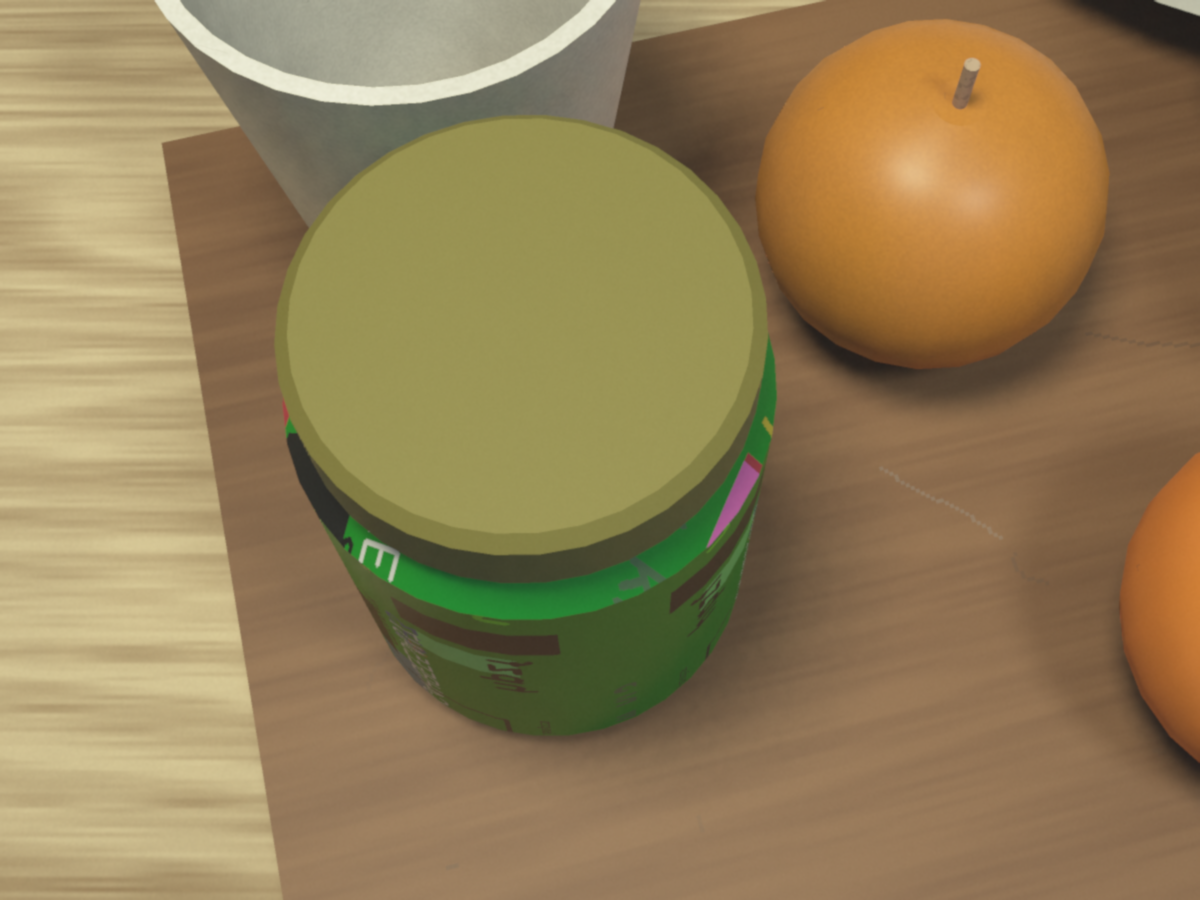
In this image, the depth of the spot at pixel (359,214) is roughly 19.9 cm.
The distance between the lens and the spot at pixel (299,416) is 18.9 cm.
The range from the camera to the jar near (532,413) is 18.7 cm.
